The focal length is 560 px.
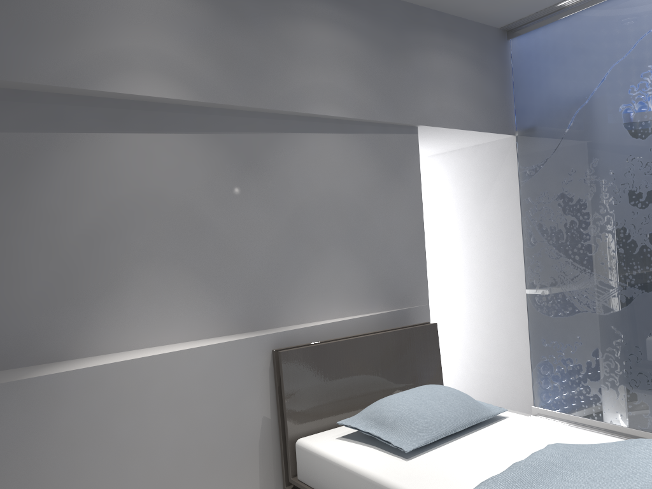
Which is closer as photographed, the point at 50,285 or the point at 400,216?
the point at 50,285

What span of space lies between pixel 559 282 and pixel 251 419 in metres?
2.31

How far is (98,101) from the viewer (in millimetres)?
2418

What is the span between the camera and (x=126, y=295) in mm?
2451

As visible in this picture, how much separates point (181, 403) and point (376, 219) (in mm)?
1507

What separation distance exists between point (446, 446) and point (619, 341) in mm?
1709

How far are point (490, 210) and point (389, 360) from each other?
5.84 ft

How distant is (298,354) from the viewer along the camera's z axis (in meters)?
2.68

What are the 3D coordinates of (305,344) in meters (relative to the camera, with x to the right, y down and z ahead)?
(-0.10, 0.49, 2.78)

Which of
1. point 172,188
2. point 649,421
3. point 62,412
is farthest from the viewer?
point 649,421

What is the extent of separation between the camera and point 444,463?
2198mm

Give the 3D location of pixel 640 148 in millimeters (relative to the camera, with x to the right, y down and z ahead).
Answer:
(1844, -561, 3307)

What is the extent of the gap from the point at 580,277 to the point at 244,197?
2.27 metres

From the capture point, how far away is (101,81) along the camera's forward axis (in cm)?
234

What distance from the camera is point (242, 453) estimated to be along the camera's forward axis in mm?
2557

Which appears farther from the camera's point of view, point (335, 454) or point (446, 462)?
point (335, 454)

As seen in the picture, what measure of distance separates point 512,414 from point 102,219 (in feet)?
6.90

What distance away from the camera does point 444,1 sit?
346 cm

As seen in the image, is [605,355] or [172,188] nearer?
[172,188]

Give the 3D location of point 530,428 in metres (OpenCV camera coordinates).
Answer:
(0.92, 0.82, 2.53)

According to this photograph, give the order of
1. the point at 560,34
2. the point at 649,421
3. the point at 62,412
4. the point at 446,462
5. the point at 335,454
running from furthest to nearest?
the point at 560,34 > the point at 649,421 > the point at 335,454 > the point at 446,462 > the point at 62,412

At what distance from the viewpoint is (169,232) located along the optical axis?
101 inches

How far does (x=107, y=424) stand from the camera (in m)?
2.17
